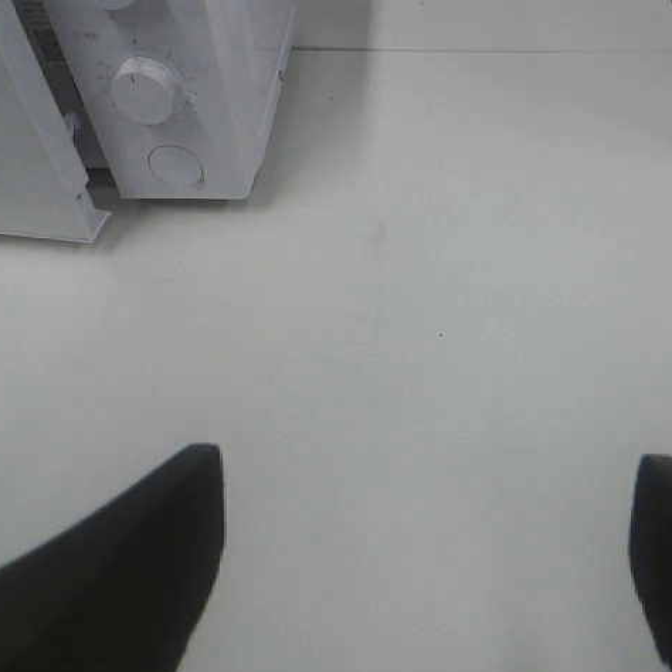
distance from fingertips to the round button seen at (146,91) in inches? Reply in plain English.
Straight-line range from the fingertips to the round button seen at (146,91): 15 inches.
